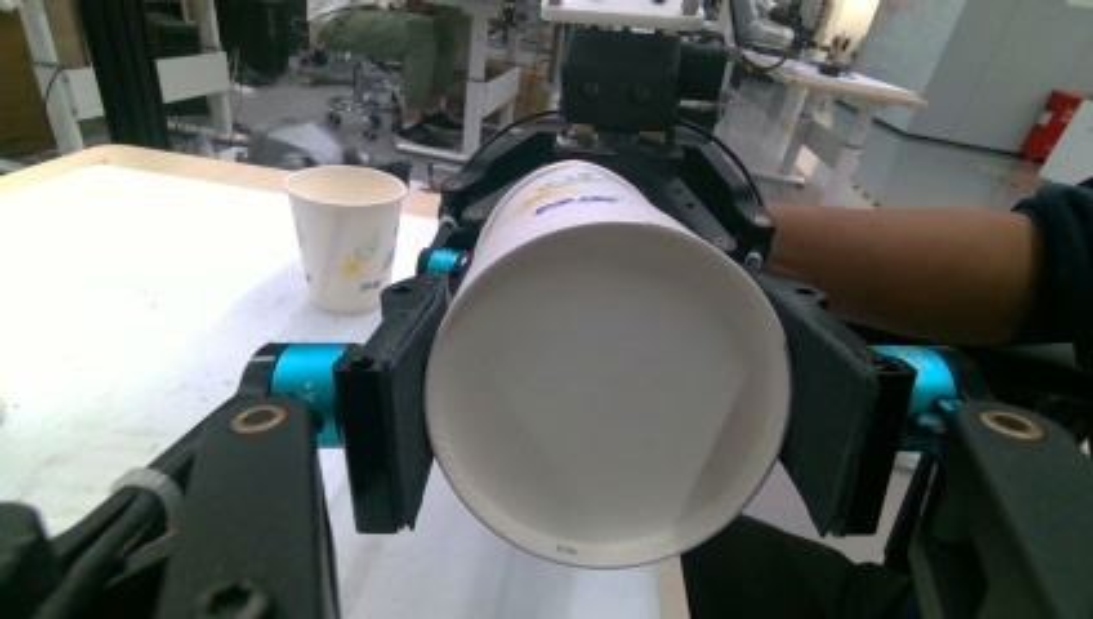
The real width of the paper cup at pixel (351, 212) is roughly 5.7 cm.
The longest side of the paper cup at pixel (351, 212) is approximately 9.7 cm.
